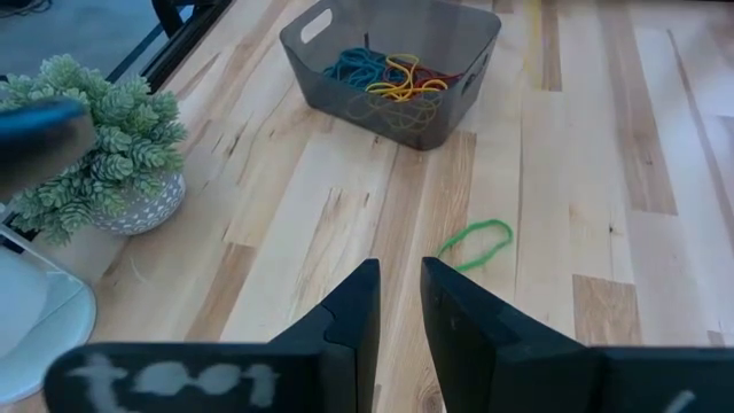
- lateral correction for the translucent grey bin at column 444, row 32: right
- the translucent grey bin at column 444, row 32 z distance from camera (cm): 41
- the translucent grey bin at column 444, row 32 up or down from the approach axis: up
